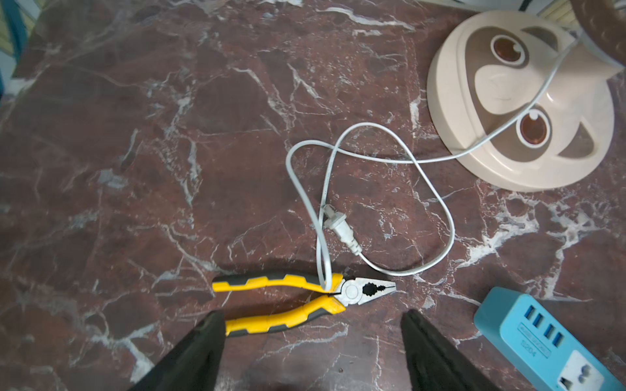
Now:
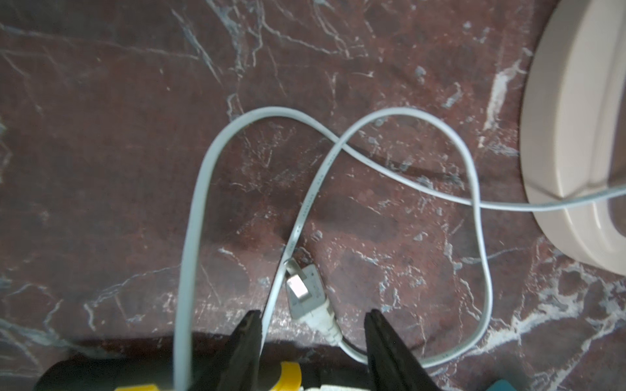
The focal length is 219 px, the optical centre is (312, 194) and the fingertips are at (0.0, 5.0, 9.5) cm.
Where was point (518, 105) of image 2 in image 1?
[428, 114]
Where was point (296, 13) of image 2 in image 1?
[308, 104]
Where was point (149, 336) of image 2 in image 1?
[257, 262]
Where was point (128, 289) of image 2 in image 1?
[247, 236]
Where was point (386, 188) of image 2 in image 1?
[367, 166]
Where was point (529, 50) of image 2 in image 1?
[423, 89]
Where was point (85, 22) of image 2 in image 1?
[229, 126]
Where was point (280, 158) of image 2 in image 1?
[311, 162]
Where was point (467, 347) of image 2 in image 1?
[444, 255]
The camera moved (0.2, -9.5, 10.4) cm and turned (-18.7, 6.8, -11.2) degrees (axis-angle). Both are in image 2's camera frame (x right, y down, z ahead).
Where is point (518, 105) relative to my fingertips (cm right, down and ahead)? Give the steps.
In image 1: (428, 114)
Lens distortion: small
Without the rotation = (428, 114) rotated by (18.7, -6.8, 11.2) degrees = (435, 54)
Disparity in x = 435 - 518 = -83 px
Pixels from centre = 435 - 312 = 123 px
Depth = (focal length × move right - pixels from centre × move ahead) / disparity = (219 × 0.2 - 123 × 10.4) / (-83) = (43.8 - 1279.2) / (-83) = -1235.4 / (-83) = 14.9 cm
Right of the camera ≈ 14.1 cm
Down from the camera ≈ -5.7 cm
Offset = (right, down, depth) - fingertips = (14.1, -5.7, 14.9) - (0.0, 5.0, 9.5) = (14.1, -10.7, 5.4) cm
Between the fingers? no
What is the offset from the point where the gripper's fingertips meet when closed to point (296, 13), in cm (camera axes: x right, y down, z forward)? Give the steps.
In image 1: (308, 104)
Lens distortion: small, but non-square pixels can throw off triangulation
Depth ≈ 11.0 cm
Right of the camera ≈ -0.8 cm
Down from the camera ≈ -8.5 cm
Offset = (right, down, depth) - fingertips = (-0.8, -8.5, 11.0) - (0.0, 5.0, 9.5) = (-0.8, -13.5, 1.5) cm
Between the fingers? no
